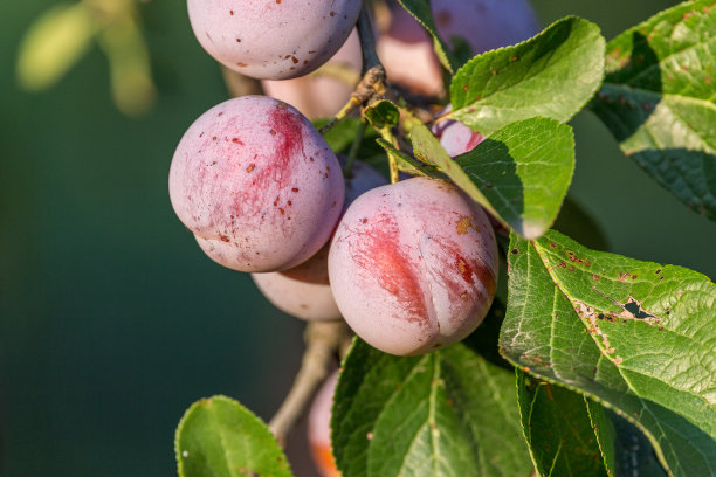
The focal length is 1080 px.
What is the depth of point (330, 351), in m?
0.343
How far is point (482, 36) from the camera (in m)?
0.337
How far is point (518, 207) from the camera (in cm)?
22.8
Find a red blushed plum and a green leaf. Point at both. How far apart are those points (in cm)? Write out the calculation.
Red blushed plum: at (413, 267), depth ≈ 25.4 cm
Green leaf: at (511, 171), depth ≈ 23.9 cm
Offset across the image ≈ 3.0 cm
Depth offset = 25.4 − 23.9 = 1.5 cm
Total distance = √(offset across the image² + depth offset²) = √(3.0² + 1.5²) = 3.4 cm
